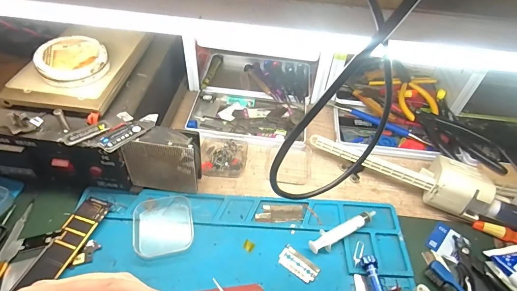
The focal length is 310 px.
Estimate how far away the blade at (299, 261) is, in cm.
33.8
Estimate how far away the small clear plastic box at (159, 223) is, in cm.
35.6
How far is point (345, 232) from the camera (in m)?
0.352
